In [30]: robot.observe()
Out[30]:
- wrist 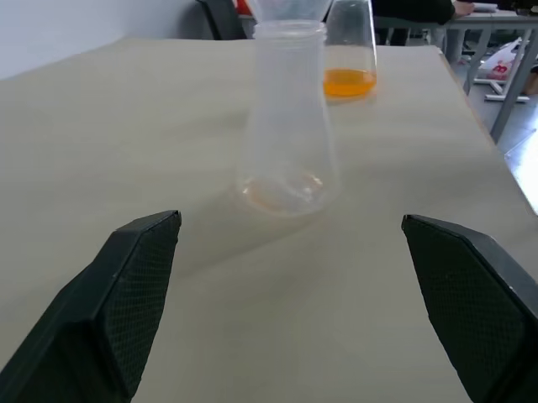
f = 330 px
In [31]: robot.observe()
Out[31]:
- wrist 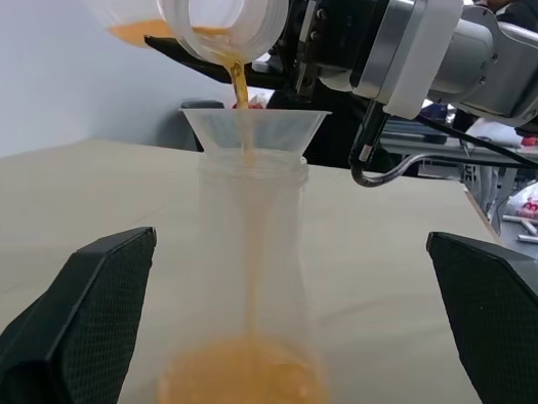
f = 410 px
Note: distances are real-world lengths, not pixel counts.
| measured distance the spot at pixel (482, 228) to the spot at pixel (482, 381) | 50.9 cm |
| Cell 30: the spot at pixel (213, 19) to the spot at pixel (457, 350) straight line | 111.2 cm |
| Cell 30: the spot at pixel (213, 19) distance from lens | 99.4 cm |
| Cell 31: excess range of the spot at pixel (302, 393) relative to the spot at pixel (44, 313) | 15.6 cm |
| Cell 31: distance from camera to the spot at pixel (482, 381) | 7.6 cm |
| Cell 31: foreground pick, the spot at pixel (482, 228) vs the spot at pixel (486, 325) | The spot at pixel (486, 325) |
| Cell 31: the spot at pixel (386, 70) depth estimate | 19.3 cm |
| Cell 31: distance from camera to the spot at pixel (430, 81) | 19.0 cm |
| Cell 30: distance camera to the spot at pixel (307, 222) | 24.4 cm |
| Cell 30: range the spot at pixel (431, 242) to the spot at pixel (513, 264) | 2.2 cm |
